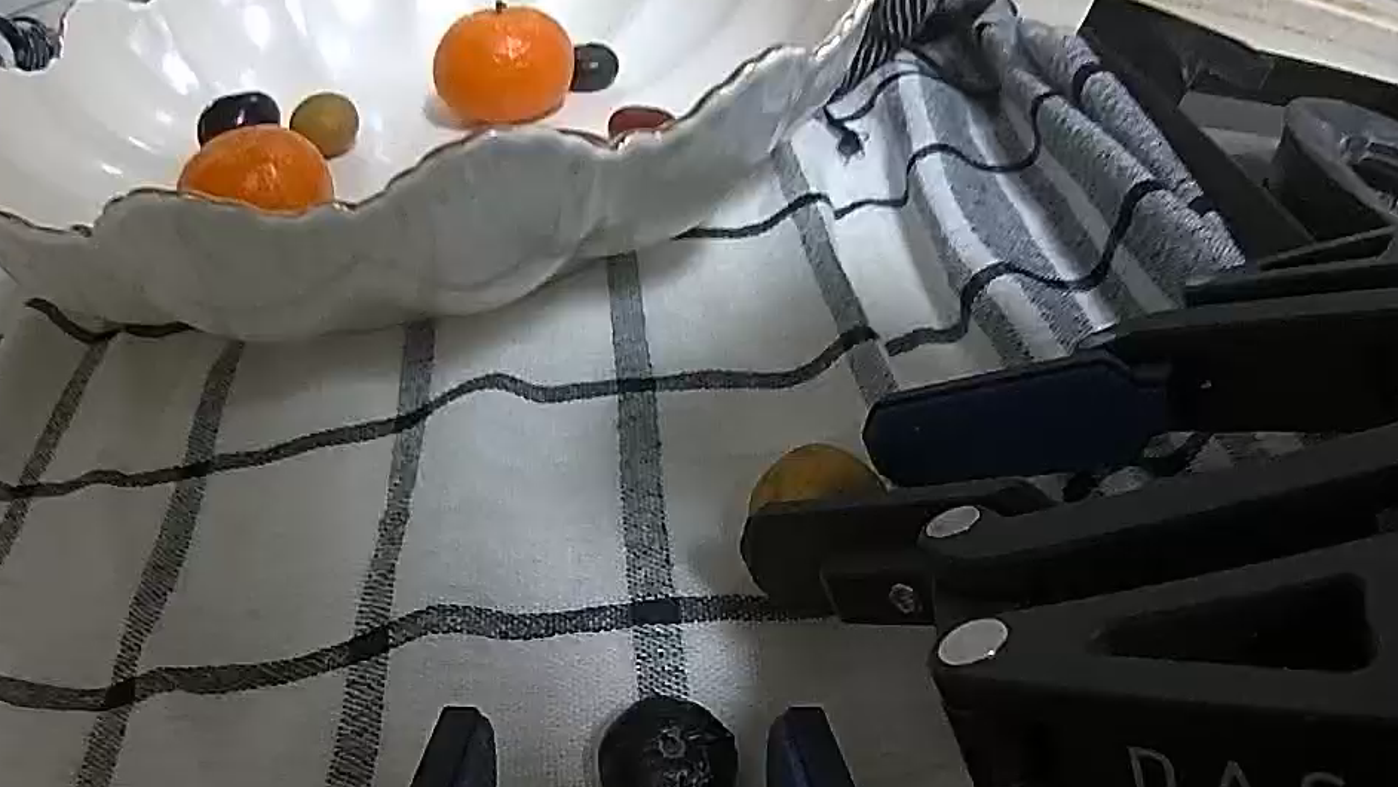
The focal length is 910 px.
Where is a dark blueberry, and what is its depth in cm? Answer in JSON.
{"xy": [667, 765], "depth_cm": 13.3}
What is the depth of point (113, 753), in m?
0.147
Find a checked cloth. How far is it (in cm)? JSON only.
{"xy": [193, 529], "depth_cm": 18.3}
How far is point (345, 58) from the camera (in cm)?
32.3
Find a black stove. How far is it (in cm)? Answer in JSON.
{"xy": [1306, 126], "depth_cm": 20.4}
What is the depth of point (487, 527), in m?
0.179
